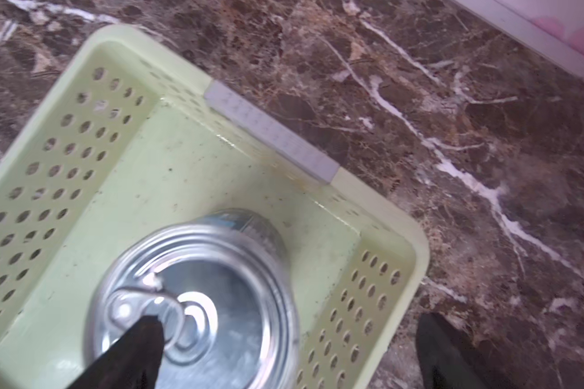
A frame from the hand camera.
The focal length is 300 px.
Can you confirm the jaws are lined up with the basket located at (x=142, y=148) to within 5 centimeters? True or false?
False.
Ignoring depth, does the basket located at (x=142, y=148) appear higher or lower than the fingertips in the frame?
Higher.
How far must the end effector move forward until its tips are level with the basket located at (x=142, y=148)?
Approximately 151 millimeters.
